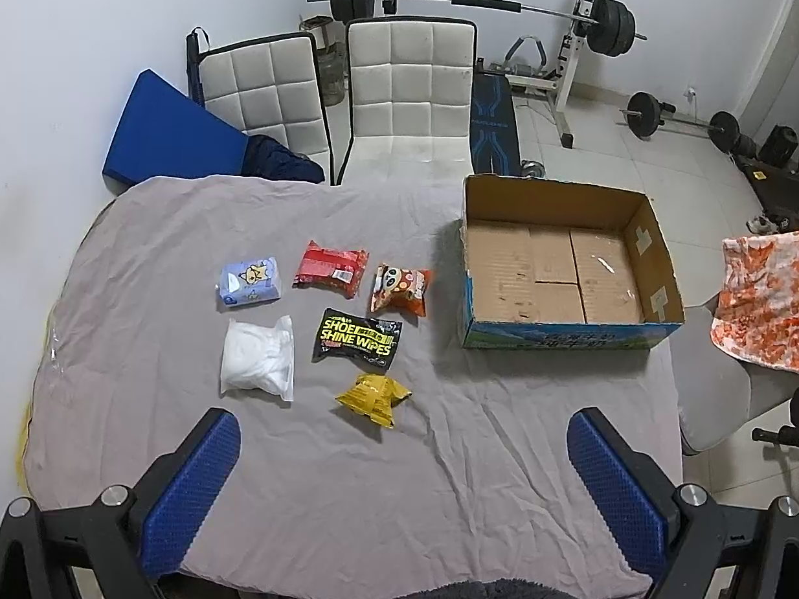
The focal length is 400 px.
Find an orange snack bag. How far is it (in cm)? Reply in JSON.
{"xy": [400, 289], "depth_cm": 59.2}
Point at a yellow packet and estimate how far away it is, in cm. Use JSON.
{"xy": [372, 399], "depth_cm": 51.0}
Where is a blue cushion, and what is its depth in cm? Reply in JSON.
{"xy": [166, 138], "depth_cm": 84.3}
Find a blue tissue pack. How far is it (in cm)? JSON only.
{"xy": [249, 279], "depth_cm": 62.8}
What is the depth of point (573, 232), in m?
0.69
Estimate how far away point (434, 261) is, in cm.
66.6
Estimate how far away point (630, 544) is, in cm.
7.1
